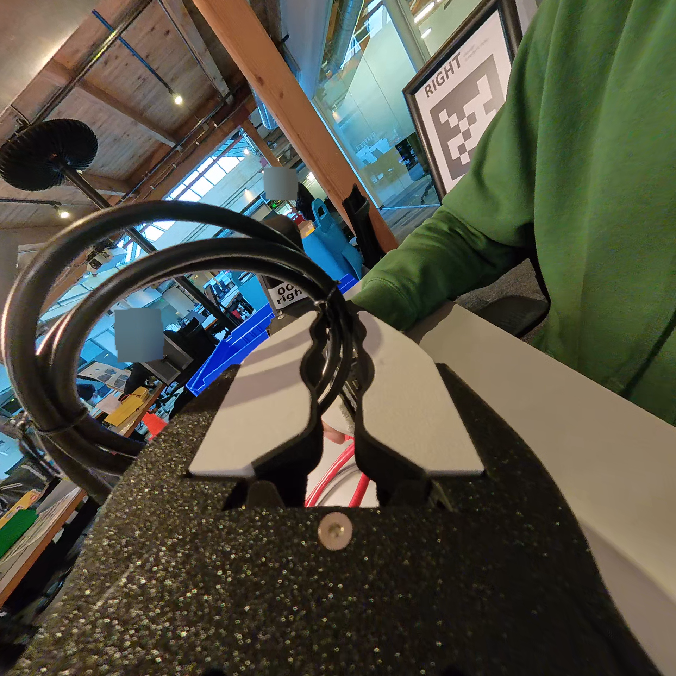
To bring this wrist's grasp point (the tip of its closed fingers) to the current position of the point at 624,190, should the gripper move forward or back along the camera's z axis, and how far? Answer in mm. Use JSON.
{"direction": "forward", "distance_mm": 47}

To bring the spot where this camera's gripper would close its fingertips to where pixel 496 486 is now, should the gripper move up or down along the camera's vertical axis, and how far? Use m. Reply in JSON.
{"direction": "down", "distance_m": 0.042}

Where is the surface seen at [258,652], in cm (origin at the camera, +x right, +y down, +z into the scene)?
(-1.1, 4.2, 3.8)

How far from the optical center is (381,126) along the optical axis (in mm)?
3705

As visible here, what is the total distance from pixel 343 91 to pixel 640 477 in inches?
213.61

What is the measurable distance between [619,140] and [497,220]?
0.139 meters

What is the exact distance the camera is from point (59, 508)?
1464 mm

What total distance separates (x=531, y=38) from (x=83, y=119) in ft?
16.634

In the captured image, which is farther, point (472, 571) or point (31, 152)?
point (31, 152)

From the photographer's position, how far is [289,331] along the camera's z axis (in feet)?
0.363

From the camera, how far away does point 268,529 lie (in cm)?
5.0

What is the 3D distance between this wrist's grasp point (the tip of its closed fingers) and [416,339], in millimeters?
253

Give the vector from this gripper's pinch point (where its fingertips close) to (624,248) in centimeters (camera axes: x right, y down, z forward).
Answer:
(19.9, -5.2, 5.2)

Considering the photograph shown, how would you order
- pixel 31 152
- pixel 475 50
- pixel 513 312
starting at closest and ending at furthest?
pixel 513 312 → pixel 475 50 → pixel 31 152

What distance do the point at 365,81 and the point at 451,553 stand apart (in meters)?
4.488

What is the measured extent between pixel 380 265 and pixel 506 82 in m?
0.412

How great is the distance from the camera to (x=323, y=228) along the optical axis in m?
0.965

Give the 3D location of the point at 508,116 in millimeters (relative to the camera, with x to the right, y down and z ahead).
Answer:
(174, -226, 289)

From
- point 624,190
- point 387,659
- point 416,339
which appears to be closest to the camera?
point 387,659

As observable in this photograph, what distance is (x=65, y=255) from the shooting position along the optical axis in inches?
3.07

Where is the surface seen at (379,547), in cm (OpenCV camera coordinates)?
(0.7, 3.5, 4.7)

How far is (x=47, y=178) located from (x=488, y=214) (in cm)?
186.2

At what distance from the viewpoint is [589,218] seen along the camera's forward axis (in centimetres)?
22.3

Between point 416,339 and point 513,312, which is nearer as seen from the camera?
point 416,339

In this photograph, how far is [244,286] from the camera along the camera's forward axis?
102.8 centimetres

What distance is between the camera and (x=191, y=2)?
3.098m

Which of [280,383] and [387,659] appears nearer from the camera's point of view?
[387,659]
